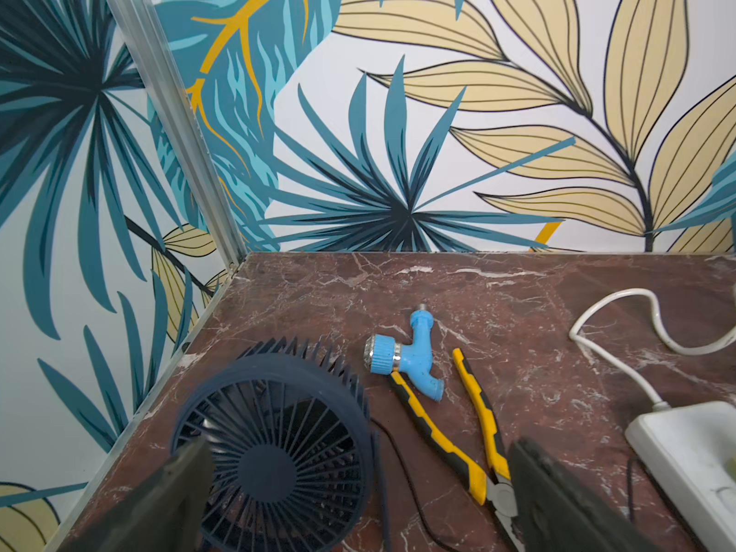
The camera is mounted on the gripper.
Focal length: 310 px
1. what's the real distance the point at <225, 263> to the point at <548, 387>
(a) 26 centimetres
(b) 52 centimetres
b
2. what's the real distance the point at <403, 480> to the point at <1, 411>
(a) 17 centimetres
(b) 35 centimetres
b
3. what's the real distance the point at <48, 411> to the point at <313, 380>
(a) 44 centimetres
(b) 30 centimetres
b
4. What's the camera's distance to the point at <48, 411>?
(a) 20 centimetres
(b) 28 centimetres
b
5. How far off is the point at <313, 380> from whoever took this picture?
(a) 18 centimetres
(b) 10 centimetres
a
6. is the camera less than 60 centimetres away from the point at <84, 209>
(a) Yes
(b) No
a
